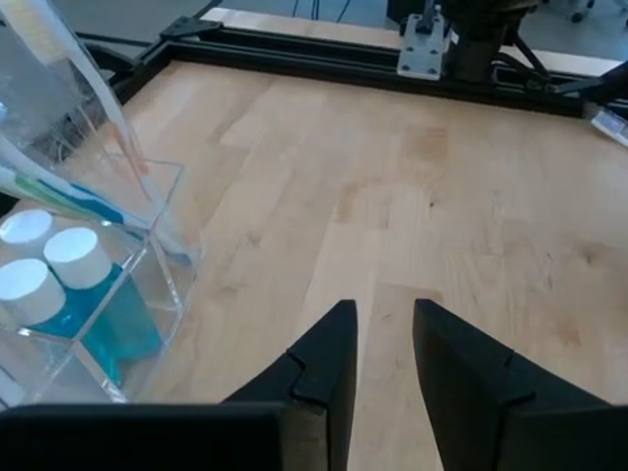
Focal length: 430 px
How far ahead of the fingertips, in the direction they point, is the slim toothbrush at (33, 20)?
8.7 centimeters forward.
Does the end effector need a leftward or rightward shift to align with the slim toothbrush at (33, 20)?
Pretty sure it's left.
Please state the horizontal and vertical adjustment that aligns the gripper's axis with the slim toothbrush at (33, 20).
Shift 13.2 centimeters left and 8.0 centimeters up.
